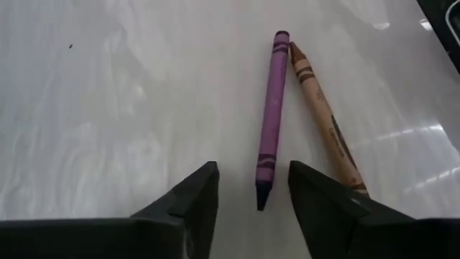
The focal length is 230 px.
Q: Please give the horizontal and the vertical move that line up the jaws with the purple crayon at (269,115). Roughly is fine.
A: 9 mm to the right, then 23 mm up
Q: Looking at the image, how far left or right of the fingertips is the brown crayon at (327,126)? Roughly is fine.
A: 37 mm to the right
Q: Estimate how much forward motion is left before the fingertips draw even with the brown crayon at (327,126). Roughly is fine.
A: 13 mm
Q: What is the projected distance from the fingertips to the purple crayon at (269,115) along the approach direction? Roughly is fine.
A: 15 mm
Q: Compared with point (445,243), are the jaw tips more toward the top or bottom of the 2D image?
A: top
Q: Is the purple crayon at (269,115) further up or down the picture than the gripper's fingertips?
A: up
